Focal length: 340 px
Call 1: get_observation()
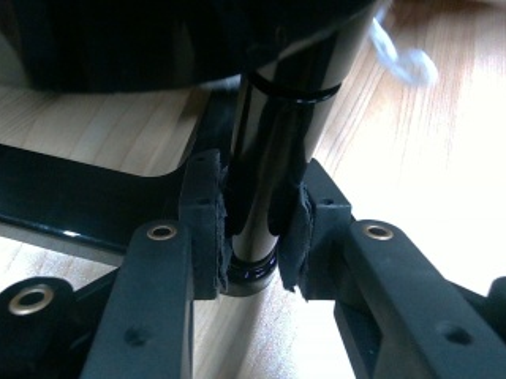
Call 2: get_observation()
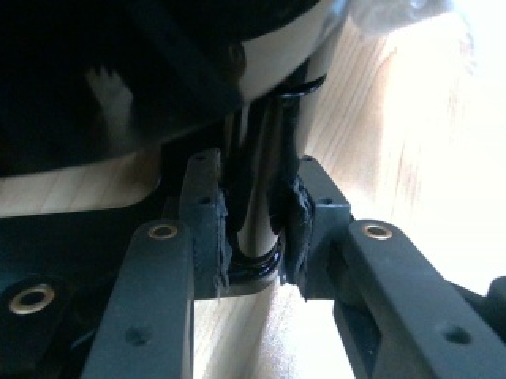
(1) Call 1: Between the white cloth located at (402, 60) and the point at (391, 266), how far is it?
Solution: About 16.6 cm.
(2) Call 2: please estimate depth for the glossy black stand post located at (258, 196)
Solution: About 7.6 cm.
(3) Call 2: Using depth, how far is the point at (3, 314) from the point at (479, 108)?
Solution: About 19.8 cm.
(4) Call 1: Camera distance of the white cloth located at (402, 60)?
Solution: About 19.5 cm.
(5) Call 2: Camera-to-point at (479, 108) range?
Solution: About 17.1 cm.
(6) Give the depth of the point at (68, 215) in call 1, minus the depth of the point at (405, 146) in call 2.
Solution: -5.2 cm.
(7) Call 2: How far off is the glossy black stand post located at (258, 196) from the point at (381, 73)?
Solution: About 13.5 cm.
